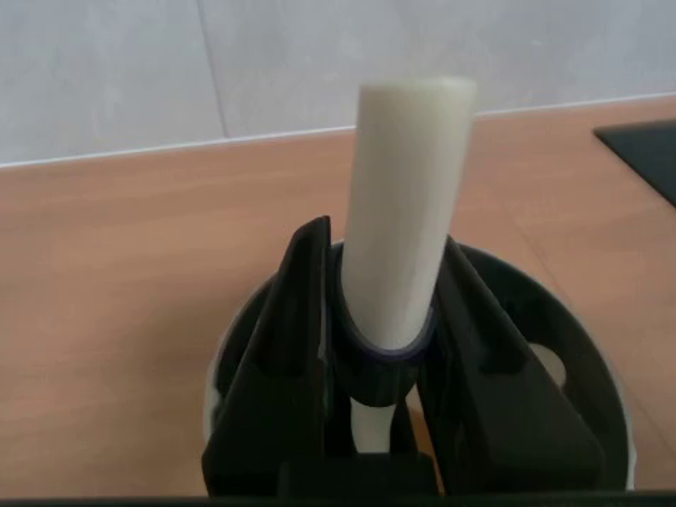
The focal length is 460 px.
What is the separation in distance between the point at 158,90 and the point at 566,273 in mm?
548

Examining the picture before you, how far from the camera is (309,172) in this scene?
0.595 m

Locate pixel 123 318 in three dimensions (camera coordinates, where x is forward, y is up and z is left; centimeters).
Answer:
(42.0, -6.0, 19.8)

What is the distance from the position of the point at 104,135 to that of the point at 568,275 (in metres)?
0.616

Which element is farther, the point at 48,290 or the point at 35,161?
the point at 35,161

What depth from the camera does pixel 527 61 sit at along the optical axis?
0.682 m

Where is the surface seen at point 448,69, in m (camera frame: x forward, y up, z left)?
(0.664, 0.267, -0.160)

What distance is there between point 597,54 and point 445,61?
0.252m

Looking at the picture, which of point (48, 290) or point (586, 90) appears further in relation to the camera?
point (586, 90)

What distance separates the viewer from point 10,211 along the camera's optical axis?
524mm

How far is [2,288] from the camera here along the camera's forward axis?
0.442 m

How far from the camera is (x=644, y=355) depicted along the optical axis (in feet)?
1.356

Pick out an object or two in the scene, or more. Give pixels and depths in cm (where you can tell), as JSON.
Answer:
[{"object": "cream utensil handle", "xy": [413, 155]}, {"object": "glossy black cooktop", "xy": [664, 149], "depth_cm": 66.7}]

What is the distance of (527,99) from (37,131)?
72.4 cm

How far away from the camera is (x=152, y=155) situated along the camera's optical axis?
24.22 inches

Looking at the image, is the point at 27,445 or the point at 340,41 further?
the point at 340,41

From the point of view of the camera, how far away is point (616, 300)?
459mm

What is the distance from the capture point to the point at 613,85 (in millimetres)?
750
